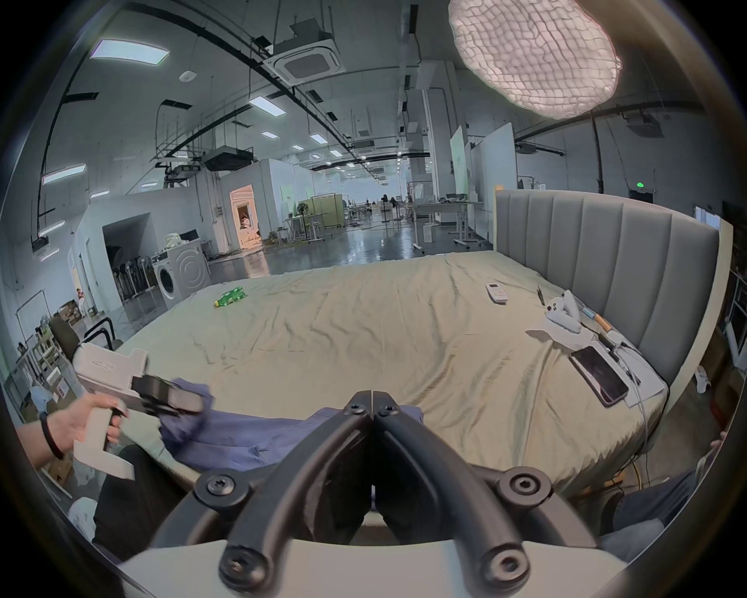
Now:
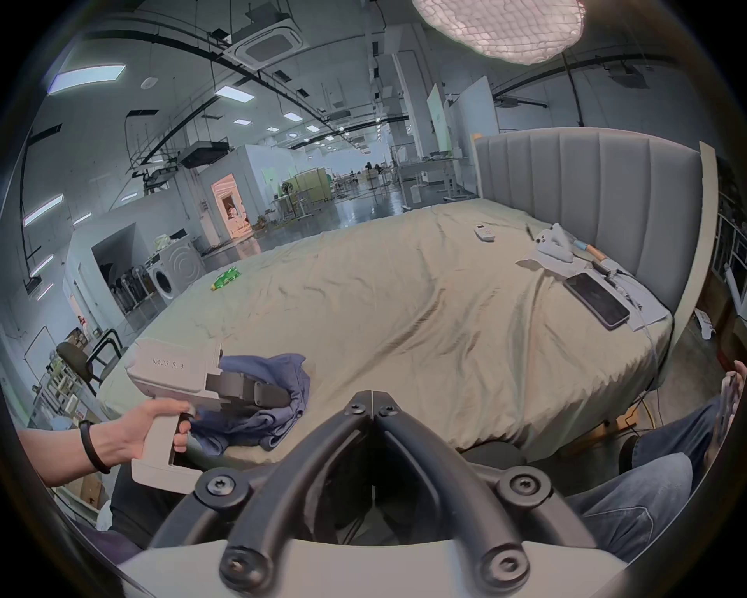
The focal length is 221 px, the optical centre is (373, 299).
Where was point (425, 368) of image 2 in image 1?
hidden
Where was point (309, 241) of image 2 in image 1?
[320, 274]
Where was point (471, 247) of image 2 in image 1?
[483, 309]
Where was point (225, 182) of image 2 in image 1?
[243, 192]
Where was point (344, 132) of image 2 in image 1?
[365, 161]
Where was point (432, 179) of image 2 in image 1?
[445, 219]
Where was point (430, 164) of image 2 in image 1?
[446, 205]
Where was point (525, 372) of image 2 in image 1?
[523, 451]
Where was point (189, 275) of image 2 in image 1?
[193, 279]
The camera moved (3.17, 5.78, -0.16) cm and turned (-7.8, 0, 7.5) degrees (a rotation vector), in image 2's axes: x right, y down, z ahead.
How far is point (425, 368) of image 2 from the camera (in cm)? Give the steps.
In image 1: hidden, so can't triangulate
Depth by eye ≈ 30.8 cm
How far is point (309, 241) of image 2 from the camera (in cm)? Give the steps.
In image 1: (320, 274)
Lens distortion: small
Corrected for the turn = (320, 274) rotated by (7.8, 0, -7.5) degrees = (314, 250)
Parallax in y = 250 − 241 = 9 px, too small to triangulate
Depth by eye ≈ 109.4 cm
